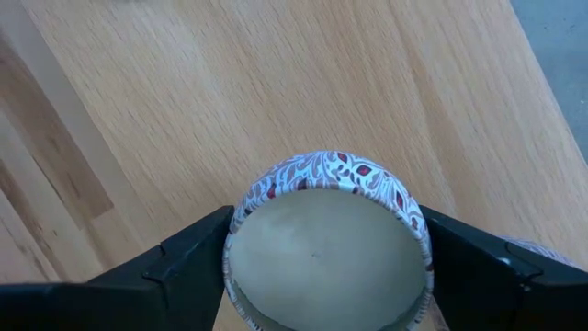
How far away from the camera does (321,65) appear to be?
0.444ft

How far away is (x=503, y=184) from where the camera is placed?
140 millimetres

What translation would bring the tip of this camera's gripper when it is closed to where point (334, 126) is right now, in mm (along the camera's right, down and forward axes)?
(6, -37, 29)

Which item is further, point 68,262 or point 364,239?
point 68,262

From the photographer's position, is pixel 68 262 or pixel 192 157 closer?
pixel 192 157

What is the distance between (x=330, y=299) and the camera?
9.4 cm

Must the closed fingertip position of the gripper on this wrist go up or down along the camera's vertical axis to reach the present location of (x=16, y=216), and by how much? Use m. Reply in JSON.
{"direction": "down", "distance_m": 0.032}

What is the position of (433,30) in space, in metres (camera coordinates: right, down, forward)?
(0.061, -0.061, 0.134)

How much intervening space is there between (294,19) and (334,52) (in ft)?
0.077

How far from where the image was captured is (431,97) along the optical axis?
0.137 m

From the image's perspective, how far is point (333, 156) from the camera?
3.28 inches

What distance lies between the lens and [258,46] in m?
0.135

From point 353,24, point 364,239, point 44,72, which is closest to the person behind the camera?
point 364,239

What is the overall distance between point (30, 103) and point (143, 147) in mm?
242

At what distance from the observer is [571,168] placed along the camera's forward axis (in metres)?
0.140

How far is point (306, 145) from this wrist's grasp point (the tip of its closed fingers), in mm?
41

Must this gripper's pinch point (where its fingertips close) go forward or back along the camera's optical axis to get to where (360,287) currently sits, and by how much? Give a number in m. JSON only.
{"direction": "back", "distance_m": 0.018}

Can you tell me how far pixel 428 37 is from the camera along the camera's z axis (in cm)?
13.4

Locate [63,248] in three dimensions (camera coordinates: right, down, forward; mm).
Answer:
(-238, 84, 296)

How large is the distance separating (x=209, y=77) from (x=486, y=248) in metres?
0.124

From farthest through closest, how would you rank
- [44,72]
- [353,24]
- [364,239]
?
1. [44,72]
2. [353,24]
3. [364,239]

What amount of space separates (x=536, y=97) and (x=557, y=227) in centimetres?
6.4

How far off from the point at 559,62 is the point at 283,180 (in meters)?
1.047

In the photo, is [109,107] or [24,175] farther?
[24,175]

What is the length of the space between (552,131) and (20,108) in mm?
418

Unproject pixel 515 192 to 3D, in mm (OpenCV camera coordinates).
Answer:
(103, 13, 141)

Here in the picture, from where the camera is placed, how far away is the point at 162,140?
0.139 metres
